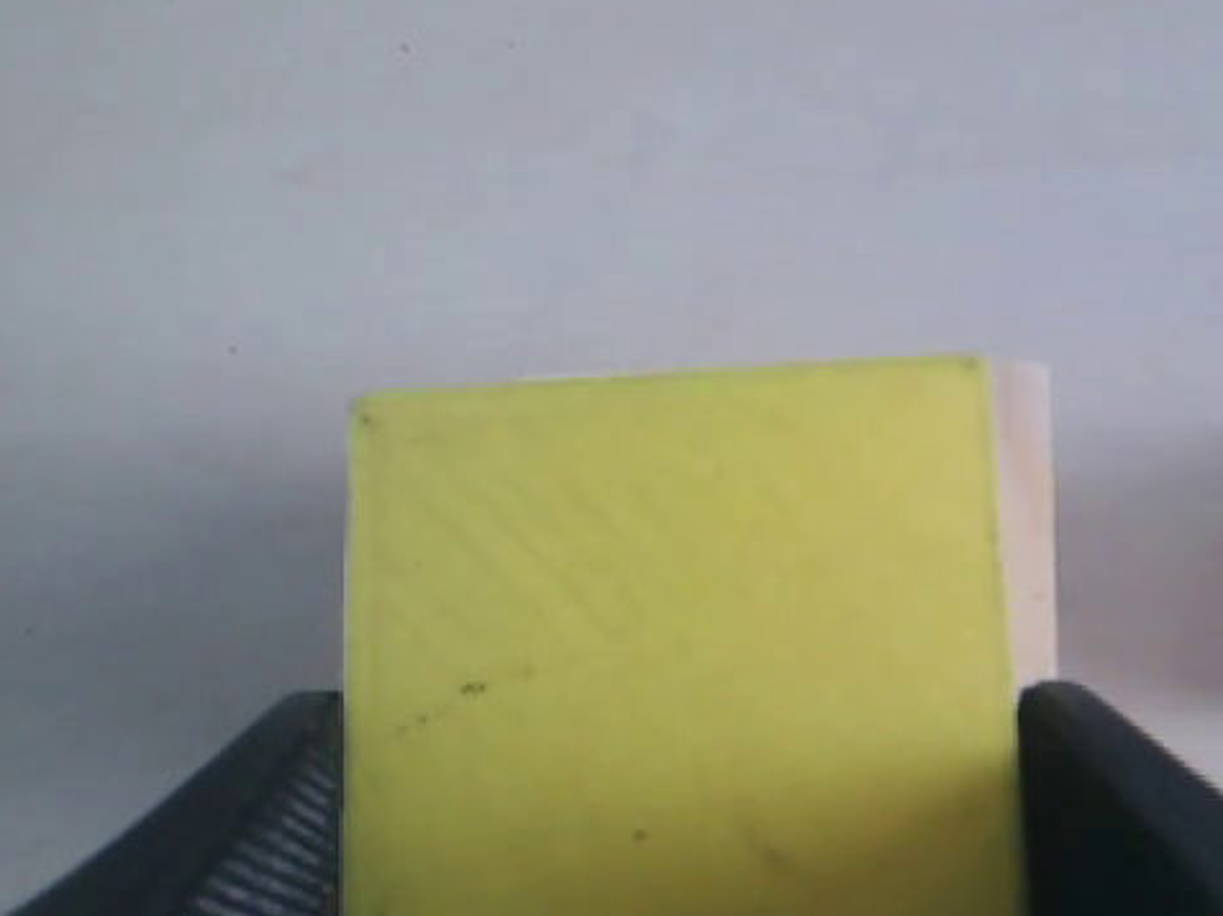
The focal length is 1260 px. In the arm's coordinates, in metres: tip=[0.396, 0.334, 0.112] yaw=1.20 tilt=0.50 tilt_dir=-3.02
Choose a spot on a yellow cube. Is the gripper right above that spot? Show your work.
Yellow cube: pixel (685, 794)
Going straight down, the gripper lands at: (684, 783)
Gap right in the image: about 0.002 m
Gap up in the image: about 0.002 m
Image right, in the arm's axes = (cos(yaw), sin(yaw)) = (cos(1.20), sin(1.20)) = (0.362, 0.932)
Image up, in the arm's axes = (-sin(yaw), cos(yaw)) = (-0.932, 0.362)
Move = gap right * image right + gap up * image up = 0.002 * (0.362, 0.932) + 0.002 * (-0.932, 0.362) = (-0.001, 0.003) m
Target = tip + move = (0.396, 0.334) + (-0.001, 0.003) = (0.395, 0.337) m
Distance to move = sqrt((-0.001)^2 + 0.003^2) = 0.003 m
Lined up (within 0.02 m)? 0.003 < 0.02, so yes
